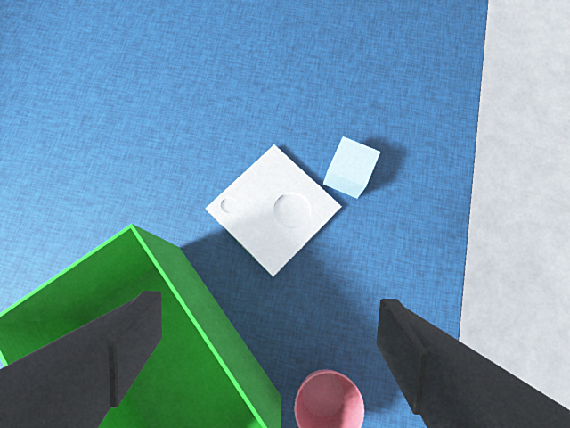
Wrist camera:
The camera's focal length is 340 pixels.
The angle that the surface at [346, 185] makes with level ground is 90°.
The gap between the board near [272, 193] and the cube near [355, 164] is 0.007 m.
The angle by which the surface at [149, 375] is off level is 0°.
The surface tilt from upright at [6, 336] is 0°.
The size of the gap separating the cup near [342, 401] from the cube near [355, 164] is 0.147 m.
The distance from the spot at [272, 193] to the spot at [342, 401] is 0.184 m.
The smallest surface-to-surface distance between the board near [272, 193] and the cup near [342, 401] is 0.082 m.
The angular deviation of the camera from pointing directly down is 14°.
